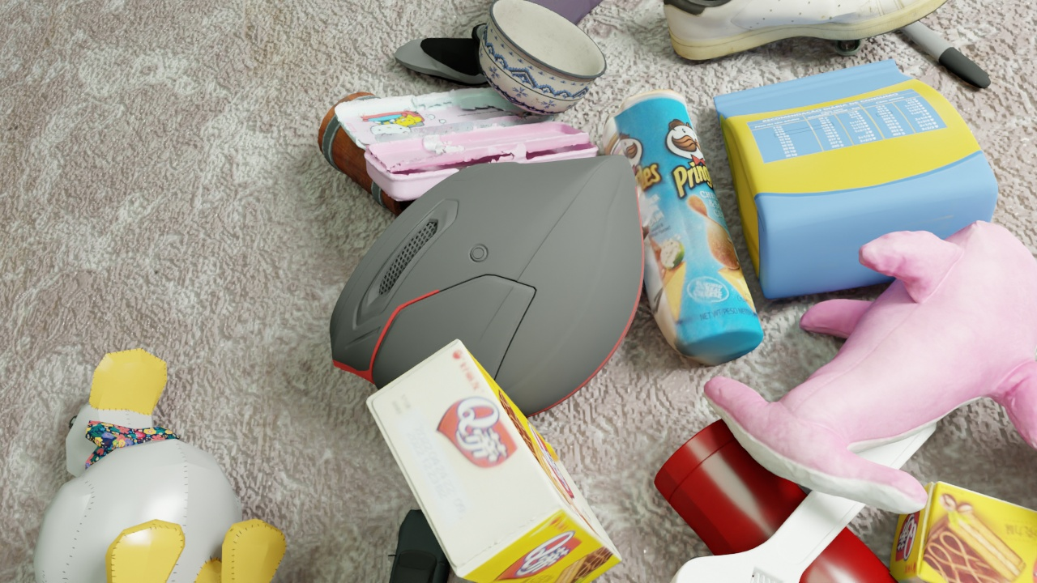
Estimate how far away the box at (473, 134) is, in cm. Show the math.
Edges: (362, 149), (588, 134)
Physical size parallel to the image plane ≈ 20.2 cm
Size in the image = sqrt((588 - 362)^2 + (149 - 134)^2) = 226 px
Focal length ≈ 740 px
Distance = focal length * physical size / size in the image = 740 * 20.2 / 226 = 66.1 cm
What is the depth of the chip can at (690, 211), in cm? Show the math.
Edges: (631, 96), (722, 363)
Physical size parallel to the image plane ≈ 22.9 cm
Size in the image = sqrt((722 - 631)^2 + (363 - 96)^2) = 282 px
Distance = focal length * physical size / size in the image = 740 * 22.9 / 282 = 60.1 cm
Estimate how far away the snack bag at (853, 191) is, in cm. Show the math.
Edges: (738, 207), (983, 153)
Physical size parallel to the image plane ≈ 19.8 cm
Size in the image = sqrt((983 - 738)^2 + (207 - 153)^2) = 251 px
Distance = focal length * physical size / size in the image = 740 * 19.8 / 251 = 58.4 cm
